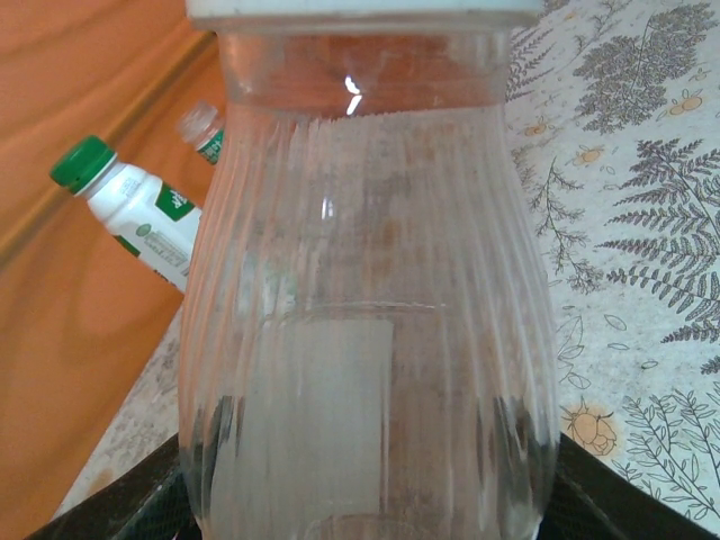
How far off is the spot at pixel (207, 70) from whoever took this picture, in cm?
69.2 cm
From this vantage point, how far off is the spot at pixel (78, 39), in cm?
54.8 cm
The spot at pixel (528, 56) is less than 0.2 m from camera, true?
no
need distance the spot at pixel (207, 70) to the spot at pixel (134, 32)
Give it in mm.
114 mm
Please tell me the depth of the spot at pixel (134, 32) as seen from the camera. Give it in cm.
60.5 cm
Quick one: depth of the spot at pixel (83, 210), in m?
0.534 m
